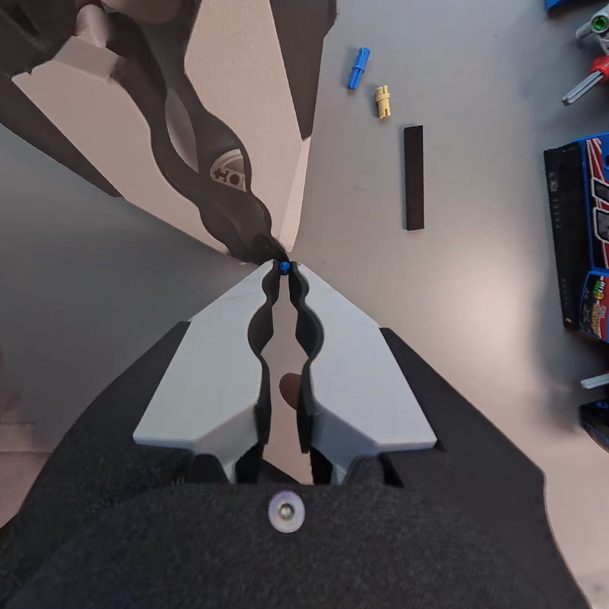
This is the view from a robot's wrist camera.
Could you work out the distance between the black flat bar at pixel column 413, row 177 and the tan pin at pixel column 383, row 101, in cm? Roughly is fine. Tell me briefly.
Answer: About 4 cm, straight-line.
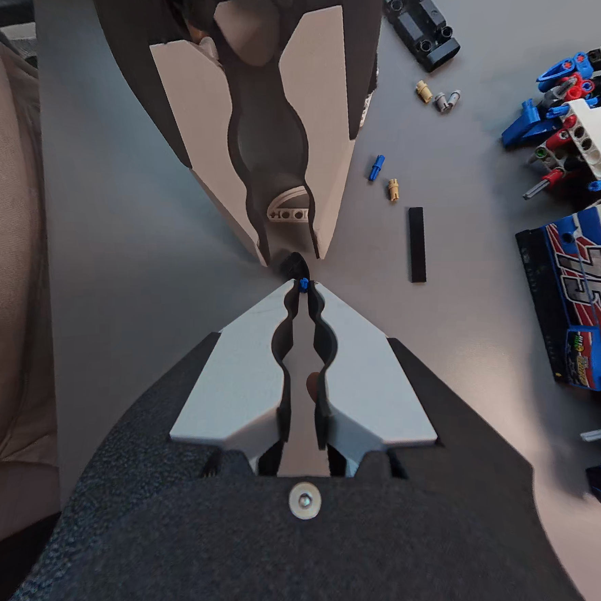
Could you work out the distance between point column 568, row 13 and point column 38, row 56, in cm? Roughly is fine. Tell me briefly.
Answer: About 35 cm, straight-line.
